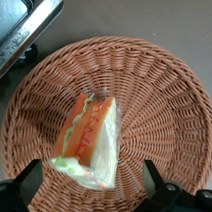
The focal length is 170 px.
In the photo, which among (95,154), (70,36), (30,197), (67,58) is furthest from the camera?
(70,36)

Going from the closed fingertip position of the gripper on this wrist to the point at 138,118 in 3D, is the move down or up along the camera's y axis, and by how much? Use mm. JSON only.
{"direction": "up", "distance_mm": 36}

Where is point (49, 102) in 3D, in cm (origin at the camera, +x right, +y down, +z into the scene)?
(-8.4, -0.6, 25.6)

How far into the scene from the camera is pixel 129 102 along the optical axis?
0.26 m

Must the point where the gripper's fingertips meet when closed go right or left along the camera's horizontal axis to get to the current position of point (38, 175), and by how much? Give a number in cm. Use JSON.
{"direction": "left", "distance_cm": 4.4}

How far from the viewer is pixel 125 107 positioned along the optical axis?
26.1 cm

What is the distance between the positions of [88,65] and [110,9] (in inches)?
3.80

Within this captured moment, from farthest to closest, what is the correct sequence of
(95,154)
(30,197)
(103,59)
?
(103,59) → (95,154) → (30,197)

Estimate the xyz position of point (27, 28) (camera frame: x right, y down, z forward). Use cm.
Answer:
(-8.3, -8.1, 18.0)

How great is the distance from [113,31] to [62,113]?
0.15 meters

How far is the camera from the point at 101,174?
171mm

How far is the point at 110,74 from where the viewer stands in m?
0.26

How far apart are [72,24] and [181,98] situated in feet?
0.65

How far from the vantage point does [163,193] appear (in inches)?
3.89

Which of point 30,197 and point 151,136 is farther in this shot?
point 151,136

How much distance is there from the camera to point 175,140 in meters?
0.28

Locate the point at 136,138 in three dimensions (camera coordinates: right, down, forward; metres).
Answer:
(0.048, 0.051, 0.266)

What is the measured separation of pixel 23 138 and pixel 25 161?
0.03 m

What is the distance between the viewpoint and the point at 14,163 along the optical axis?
0.23 meters

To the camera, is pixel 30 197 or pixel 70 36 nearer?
pixel 30 197

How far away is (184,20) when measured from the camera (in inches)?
10.75

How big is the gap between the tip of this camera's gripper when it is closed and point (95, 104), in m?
0.08

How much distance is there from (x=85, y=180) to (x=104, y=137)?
50 millimetres

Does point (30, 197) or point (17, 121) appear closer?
point (30, 197)

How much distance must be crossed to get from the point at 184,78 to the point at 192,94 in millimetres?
26

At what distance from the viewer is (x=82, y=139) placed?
0.17 meters

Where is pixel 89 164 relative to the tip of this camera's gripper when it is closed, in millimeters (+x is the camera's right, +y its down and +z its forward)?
(-3, -4, -16)
